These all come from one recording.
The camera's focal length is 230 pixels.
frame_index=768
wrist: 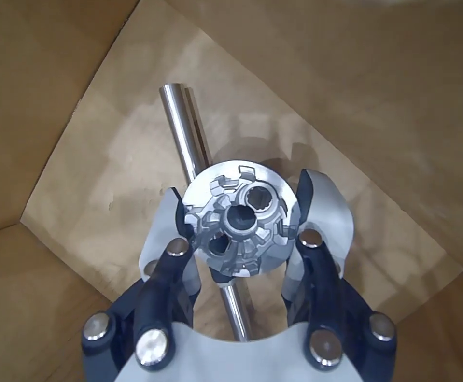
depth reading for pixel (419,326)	15.8 cm
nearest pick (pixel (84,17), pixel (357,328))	pixel (357,328)
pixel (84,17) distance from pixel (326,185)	16.3 cm
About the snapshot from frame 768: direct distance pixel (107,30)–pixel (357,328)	20.6 cm
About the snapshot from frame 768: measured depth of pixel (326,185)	10.0 cm
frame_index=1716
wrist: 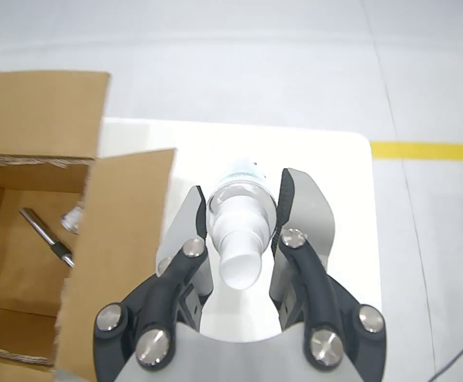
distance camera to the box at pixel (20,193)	46.5 cm
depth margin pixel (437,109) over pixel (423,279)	22.0 cm
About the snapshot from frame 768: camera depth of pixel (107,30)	14.9 cm
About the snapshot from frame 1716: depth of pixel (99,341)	7.3 cm
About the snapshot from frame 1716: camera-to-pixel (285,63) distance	122.5 cm
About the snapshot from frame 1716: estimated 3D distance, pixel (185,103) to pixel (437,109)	135.4 cm
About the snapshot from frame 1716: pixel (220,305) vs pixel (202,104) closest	pixel (220,305)
